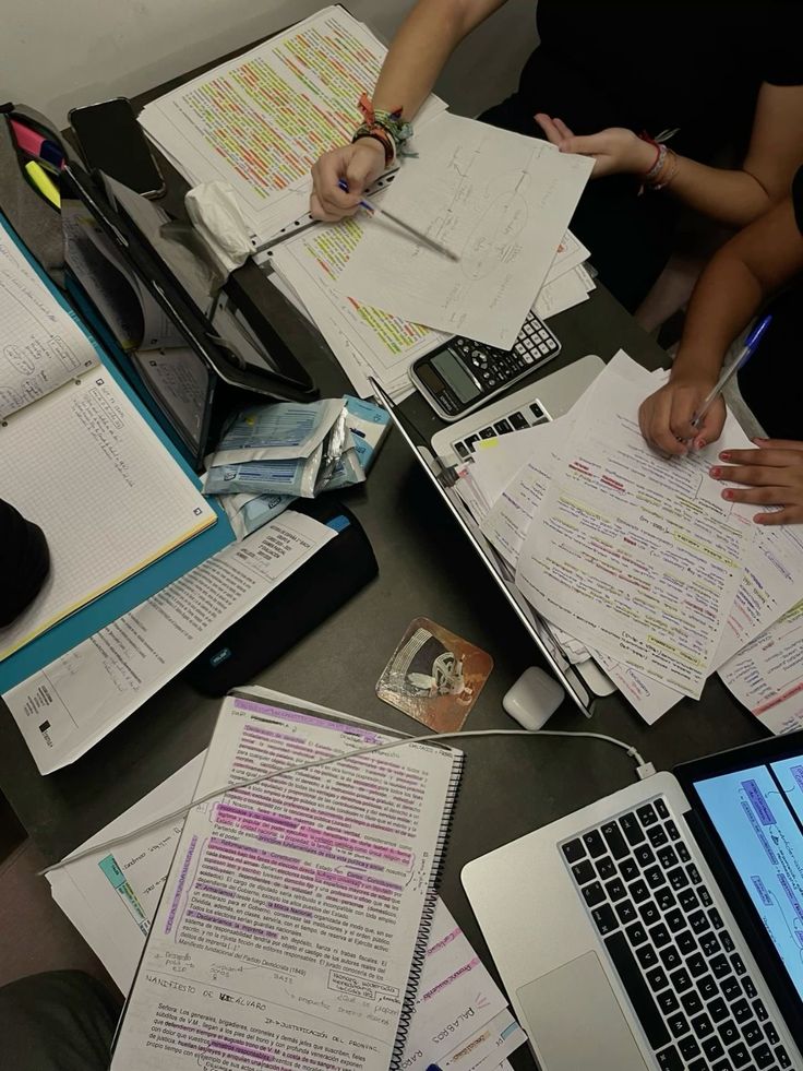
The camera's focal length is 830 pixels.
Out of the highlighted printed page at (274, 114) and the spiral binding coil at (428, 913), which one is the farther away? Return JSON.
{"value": "highlighted printed page"}
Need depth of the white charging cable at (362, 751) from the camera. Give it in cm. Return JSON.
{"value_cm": 57.4}
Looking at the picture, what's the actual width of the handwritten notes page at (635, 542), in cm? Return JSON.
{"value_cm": 22.9}
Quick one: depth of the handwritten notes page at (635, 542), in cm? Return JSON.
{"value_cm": 59.7}
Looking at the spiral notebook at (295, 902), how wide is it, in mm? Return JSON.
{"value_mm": 245}
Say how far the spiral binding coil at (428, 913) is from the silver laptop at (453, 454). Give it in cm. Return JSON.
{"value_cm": 31.8}
